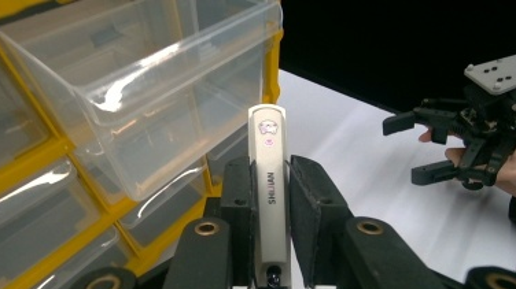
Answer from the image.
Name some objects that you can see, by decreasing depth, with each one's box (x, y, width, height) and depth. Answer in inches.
- clear plastic drawer: [207, 126, 41, 59]; 16.2 in
- clear plastic drawer: [121, 163, 85, 84]; 13.5 in

